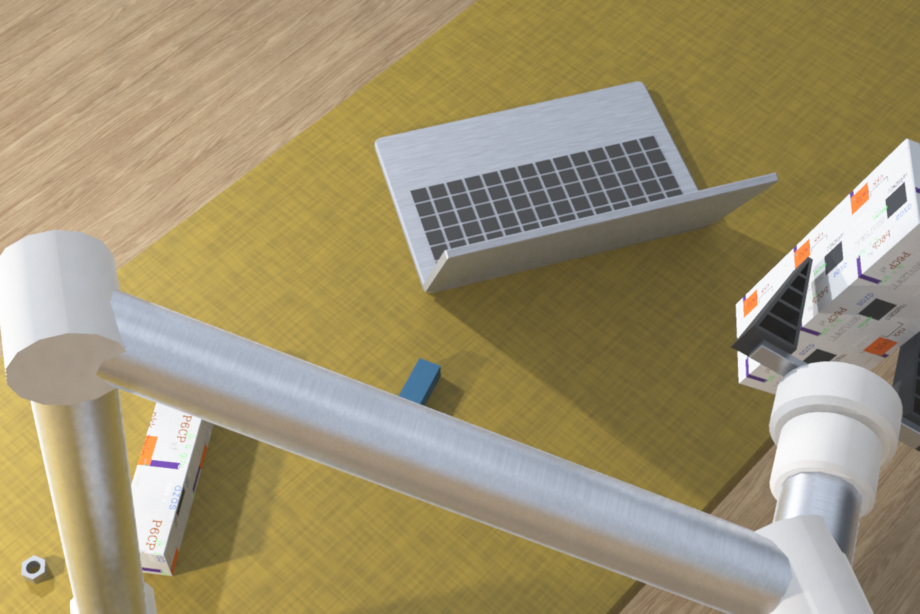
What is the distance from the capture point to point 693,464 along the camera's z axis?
1249 mm

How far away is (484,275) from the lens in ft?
4.387

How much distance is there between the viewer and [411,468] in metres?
0.739

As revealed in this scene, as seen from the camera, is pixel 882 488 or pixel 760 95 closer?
pixel 760 95

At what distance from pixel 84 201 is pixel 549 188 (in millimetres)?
1131

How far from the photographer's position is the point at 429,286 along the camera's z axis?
1318mm

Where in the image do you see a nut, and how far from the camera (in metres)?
[31, 564], 1.193 metres

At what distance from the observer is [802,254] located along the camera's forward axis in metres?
0.966

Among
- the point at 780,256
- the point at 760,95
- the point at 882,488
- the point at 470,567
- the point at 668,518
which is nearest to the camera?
the point at 668,518

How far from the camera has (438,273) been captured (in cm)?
124.5

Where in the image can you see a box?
[167,484]

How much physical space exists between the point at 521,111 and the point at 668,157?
164 mm

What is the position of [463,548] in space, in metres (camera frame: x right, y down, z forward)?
(0.003, 0.207, 1.204)

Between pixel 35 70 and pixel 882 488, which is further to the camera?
pixel 35 70

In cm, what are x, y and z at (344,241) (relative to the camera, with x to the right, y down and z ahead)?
(-11.5, -6.5, 140.1)

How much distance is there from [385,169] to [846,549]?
0.763m

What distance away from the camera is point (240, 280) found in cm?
137.4

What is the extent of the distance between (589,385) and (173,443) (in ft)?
1.247

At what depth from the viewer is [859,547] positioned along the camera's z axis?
1927mm
